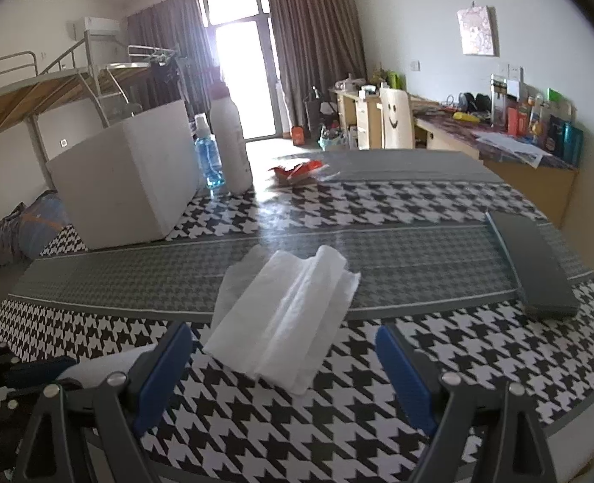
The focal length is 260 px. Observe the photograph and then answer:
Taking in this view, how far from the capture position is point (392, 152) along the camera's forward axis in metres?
0.478

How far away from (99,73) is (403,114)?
2.271 metres

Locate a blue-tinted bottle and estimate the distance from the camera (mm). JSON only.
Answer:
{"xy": [206, 157], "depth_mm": 395}

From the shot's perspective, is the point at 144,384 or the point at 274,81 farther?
the point at 274,81

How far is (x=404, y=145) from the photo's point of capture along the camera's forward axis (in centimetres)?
98.7

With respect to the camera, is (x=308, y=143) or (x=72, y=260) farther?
(x=308, y=143)

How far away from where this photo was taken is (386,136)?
123.2cm

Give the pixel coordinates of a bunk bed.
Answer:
(19, 88)

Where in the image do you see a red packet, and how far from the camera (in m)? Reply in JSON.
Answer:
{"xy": [297, 170], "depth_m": 0.372}

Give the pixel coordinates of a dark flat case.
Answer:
(534,262)

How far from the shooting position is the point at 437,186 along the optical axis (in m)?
0.345

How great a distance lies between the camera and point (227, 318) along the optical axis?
0.180m

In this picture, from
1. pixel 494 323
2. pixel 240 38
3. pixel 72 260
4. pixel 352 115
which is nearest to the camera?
pixel 494 323

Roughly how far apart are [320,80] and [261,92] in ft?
2.853

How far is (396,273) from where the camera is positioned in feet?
0.695

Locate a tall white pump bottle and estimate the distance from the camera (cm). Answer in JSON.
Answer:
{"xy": [231, 143], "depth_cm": 33.9}

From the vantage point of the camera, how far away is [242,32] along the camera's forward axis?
2.802m

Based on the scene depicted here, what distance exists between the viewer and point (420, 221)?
272 mm

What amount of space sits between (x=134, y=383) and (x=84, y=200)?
322mm

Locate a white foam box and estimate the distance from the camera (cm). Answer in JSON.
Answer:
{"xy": [126, 178], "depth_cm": 24.9}

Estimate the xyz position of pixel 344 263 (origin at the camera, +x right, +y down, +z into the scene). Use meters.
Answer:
(0.040, 0.018, 0.217)

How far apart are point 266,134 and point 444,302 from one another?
13.034ft

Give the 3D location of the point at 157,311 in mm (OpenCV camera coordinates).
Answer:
(-125, 62, 204)
